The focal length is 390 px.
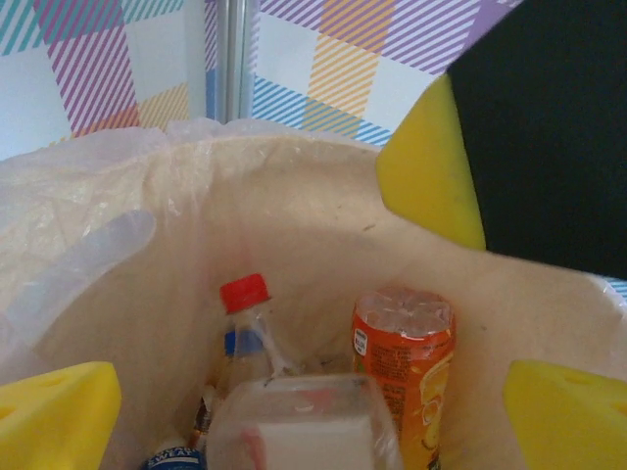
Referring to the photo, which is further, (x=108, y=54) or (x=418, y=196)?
(x=108, y=54)

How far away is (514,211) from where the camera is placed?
0.068 m

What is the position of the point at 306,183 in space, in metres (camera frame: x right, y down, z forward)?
(-0.001, -0.033, 0.238)

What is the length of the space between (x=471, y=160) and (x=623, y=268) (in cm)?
3.0

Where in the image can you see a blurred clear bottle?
(304, 421)

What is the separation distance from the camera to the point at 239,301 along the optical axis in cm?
24.7

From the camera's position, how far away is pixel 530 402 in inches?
3.28

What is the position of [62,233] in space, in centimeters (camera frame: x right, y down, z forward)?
(-9.9, -0.1, 15.4)

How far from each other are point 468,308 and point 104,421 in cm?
21.0

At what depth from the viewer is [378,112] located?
51.3 centimetres

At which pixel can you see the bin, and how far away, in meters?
[294, 215], 0.254 meters

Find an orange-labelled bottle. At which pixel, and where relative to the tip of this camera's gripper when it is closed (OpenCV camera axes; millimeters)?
(404, 362), offset (54, 36, 124)

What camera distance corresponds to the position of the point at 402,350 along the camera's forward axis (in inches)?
8.45

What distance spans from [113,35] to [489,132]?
1.413 ft

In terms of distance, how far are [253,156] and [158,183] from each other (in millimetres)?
54

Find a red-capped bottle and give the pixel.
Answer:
(245, 313)

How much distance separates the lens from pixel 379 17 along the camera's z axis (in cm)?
44.6

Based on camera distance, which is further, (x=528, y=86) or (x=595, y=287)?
(x=595, y=287)

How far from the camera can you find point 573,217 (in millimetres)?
63

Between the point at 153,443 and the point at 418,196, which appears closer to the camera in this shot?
the point at 418,196

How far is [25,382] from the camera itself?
0.257 feet
